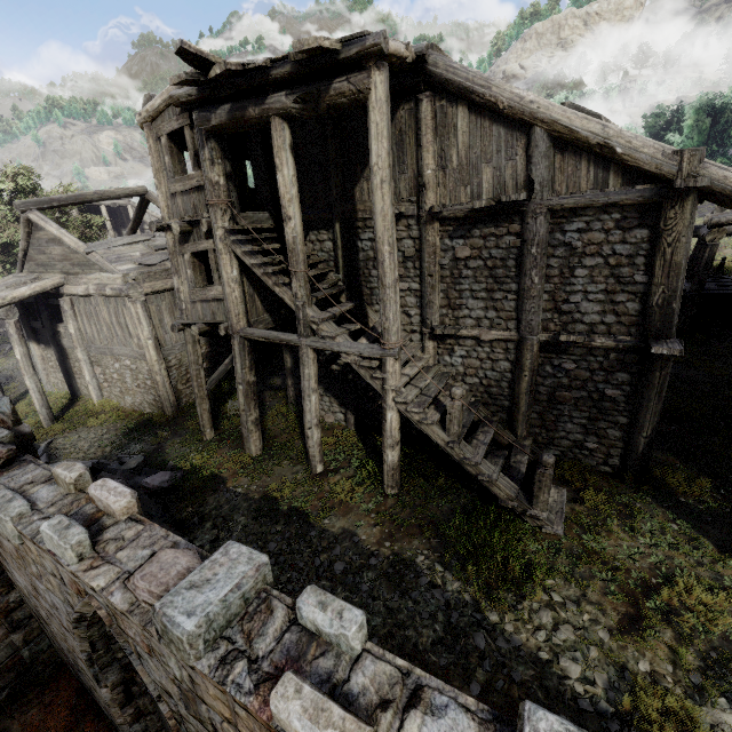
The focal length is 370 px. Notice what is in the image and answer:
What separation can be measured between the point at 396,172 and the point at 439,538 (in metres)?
8.53

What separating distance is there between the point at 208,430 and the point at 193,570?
10.3 metres

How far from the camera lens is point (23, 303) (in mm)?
17547

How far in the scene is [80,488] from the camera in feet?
14.7

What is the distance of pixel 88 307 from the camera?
14836mm

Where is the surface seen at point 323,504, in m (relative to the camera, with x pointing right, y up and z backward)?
(-1.07, -3.46, -9.12)

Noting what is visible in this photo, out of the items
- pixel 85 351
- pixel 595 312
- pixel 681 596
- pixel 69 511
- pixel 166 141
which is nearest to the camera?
pixel 69 511

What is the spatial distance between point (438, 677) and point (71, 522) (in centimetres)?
561

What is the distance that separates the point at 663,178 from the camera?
664 centimetres

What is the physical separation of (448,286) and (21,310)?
67.1 ft

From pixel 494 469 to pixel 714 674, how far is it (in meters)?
4.14

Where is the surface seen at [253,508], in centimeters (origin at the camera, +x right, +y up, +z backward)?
(-293, -370, -951)

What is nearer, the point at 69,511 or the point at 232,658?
the point at 232,658

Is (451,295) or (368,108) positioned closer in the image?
(368,108)

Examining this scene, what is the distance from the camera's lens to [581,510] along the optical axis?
26.5 ft

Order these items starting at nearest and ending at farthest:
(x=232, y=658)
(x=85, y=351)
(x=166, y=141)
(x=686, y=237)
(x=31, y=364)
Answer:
(x=232, y=658) < (x=686, y=237) < (x=166, y=141) < (x=31, y=364) < (x=85, y=351)

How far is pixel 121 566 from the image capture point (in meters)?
3.44

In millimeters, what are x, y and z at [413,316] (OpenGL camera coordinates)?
(1288, 1350, -9930)

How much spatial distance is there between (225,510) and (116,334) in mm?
9468

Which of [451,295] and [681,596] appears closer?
[681,596]

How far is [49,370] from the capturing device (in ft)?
61.7

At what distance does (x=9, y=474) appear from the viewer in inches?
192

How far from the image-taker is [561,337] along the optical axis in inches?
312
